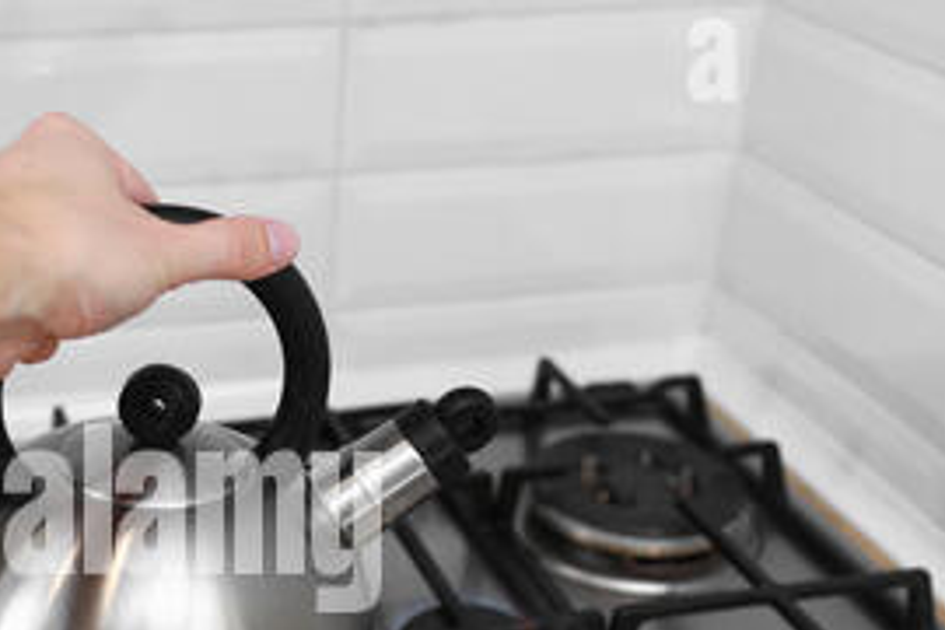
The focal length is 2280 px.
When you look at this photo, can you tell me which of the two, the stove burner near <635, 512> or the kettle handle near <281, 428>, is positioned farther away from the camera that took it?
stove burner
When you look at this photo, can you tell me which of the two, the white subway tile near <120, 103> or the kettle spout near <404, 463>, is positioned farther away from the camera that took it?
white subway tile
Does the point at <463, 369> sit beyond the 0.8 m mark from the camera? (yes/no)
Yes.
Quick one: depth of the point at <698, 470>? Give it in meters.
1.32
